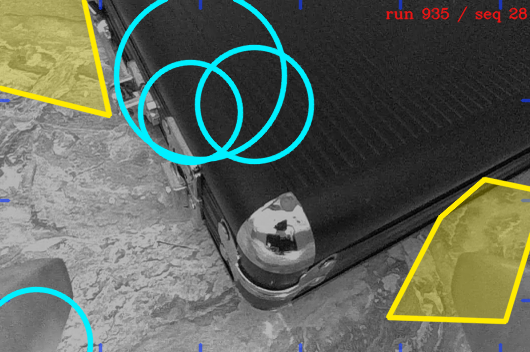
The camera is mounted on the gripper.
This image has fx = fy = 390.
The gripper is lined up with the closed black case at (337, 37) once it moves 2.9 cm to the right and 4.0 cm up.
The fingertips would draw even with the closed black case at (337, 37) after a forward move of 8.0 cm.
